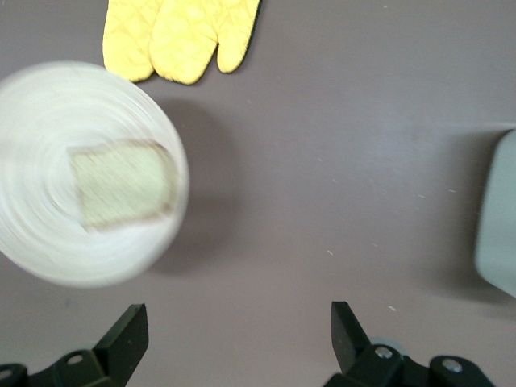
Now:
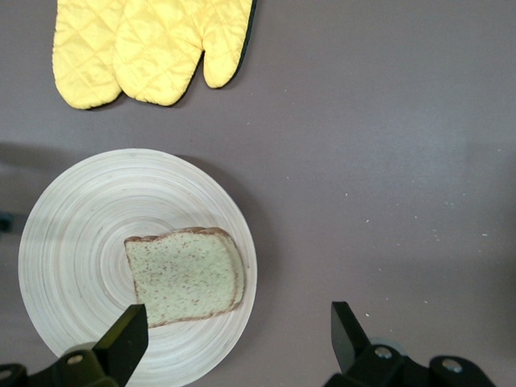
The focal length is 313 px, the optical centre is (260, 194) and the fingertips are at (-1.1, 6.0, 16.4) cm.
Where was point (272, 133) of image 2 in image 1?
[266, 110]
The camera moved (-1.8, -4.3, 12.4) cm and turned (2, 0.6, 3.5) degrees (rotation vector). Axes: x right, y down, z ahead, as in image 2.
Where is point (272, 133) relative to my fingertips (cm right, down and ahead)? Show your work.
In image 1: (266, 110)
Lens distortion: small, but there's too little parallax to triangulate reliably
Depth by eye ≈ 38.0 cm
Right of the camera ≈ 1.6 cm
Down from the camera ≈ -7.5 cm
Offset = (right, down, depth) − fingertips = (1.6, -7.5, 38.0) − (-1.1, 6.0, 16.4) = (2.7, -13.5, 21.6) cm
Would closing now pinch that exact spot? no
